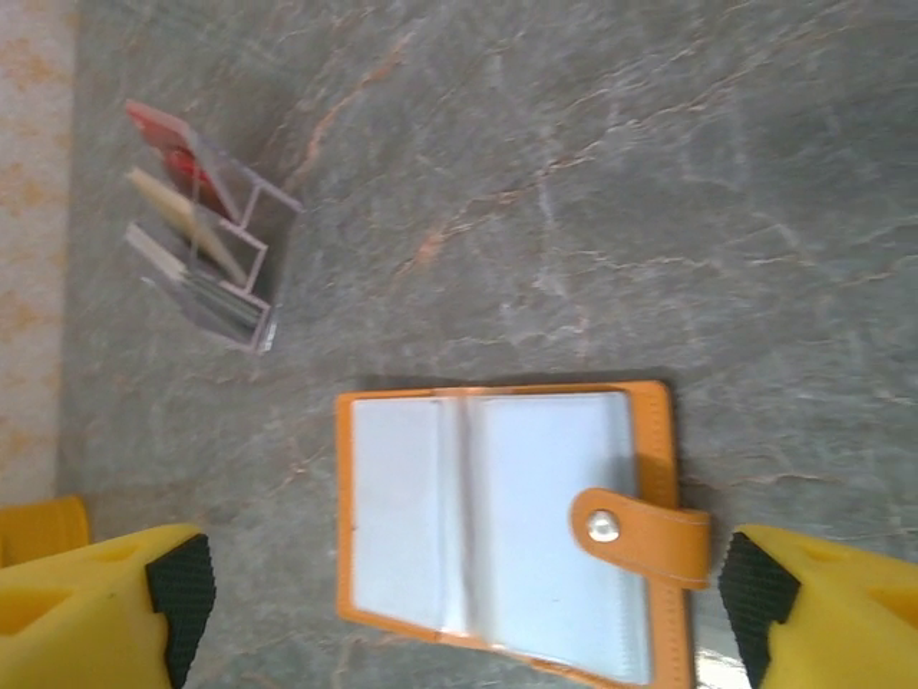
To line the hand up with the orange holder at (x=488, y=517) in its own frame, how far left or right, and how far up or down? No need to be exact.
Right 1 centimeter, then down 8 centimeters.
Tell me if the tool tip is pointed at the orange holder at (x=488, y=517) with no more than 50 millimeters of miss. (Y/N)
N.
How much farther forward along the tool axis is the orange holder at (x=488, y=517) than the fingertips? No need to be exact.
9 centimeters.
